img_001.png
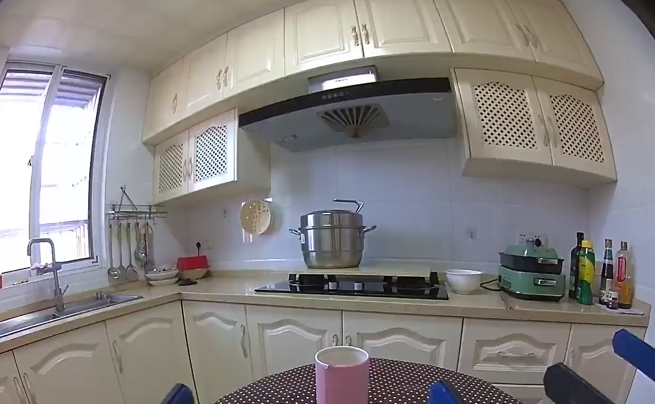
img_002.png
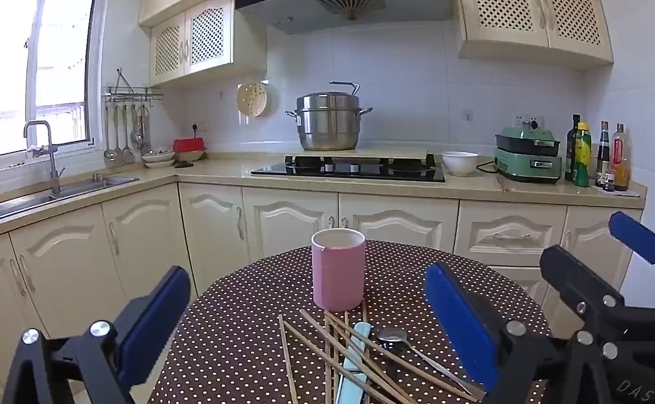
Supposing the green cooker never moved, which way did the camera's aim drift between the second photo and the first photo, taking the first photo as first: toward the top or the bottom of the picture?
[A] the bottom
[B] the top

A

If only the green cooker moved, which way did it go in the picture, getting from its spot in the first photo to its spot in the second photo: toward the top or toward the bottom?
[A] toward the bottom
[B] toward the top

B

